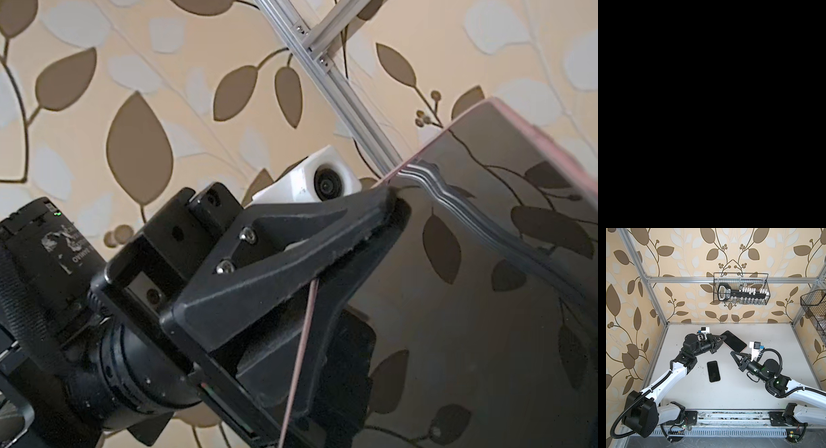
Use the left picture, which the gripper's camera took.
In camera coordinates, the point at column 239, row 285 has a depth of 16.1 cm.
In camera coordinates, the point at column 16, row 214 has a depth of 23.1 cm.
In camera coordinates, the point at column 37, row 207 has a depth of 24.0 cm.
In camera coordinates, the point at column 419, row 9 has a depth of 64.7 cm.
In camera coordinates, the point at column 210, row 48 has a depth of 76.0 cm.
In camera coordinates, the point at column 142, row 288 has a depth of 17.9 cm.
